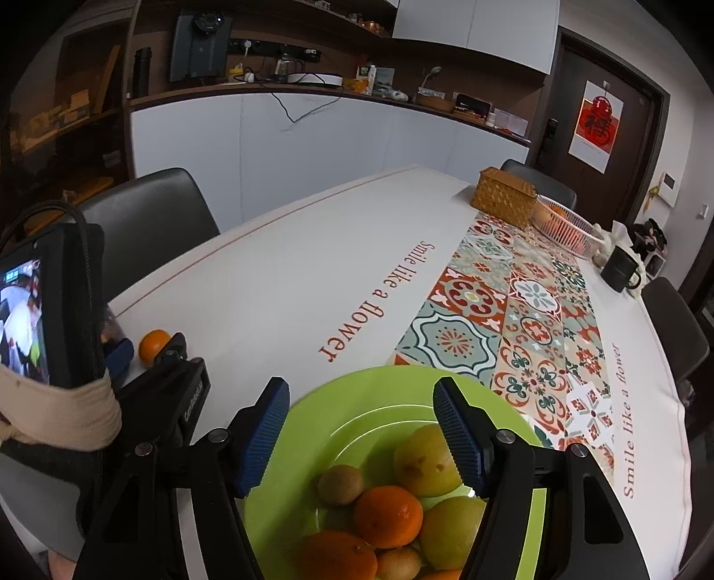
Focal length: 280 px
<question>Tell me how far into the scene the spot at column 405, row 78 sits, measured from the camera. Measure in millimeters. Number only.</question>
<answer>1488</answer>
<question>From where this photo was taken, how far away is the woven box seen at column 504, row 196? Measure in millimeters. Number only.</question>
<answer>569</answer>
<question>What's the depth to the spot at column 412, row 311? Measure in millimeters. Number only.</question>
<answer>297</answer>
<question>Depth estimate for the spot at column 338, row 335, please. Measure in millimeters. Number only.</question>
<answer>256</answer>
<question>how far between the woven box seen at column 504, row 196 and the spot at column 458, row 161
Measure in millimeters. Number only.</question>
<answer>1141</answer>
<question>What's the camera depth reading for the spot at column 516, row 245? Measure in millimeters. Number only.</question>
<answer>501</answer>
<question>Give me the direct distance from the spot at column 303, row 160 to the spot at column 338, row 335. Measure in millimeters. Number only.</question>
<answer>1075</answer>
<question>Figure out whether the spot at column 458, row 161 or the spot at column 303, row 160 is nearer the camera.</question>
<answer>spot at column 303, row 160</answer>
